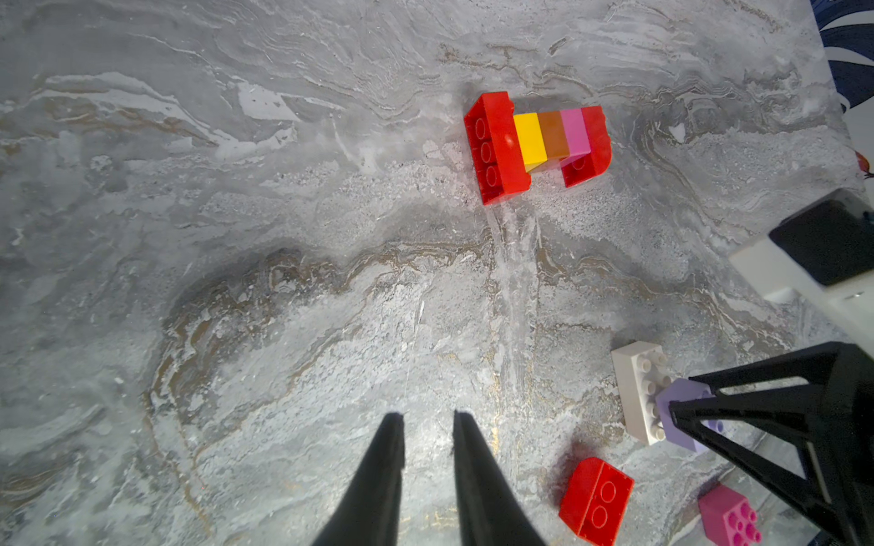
**Question:** Along the tool's pointing axis, how far past the tip is the pink brick located at 726,515? Answer in centimeters. No need to be exact. Just the number.
**Answer:** 7

**Question:** Is the lilac brick located at 666,396 sitting left or right of the fingertips?
**Answer:** right

**Question:** In a straight line, how far is the white brick located at 636,392 from the fingertips? Answer in centimeters. No need to be exact. Just the number.
**Answer:** 22

**Question:** how far forward along the approach axis is the lilac brick located at 666,396 relative to the finger tips
Answer in centimeters. No need to be exact. Just the number.
**Answer:** 10

**Question:** Where do I need to move, side to side and up and down, to be pointing at the pink brick located at 726,515? Answer in centimeters. No need to be exact. Just the number. Count right and down as positive.
**Answer:** 24, 20

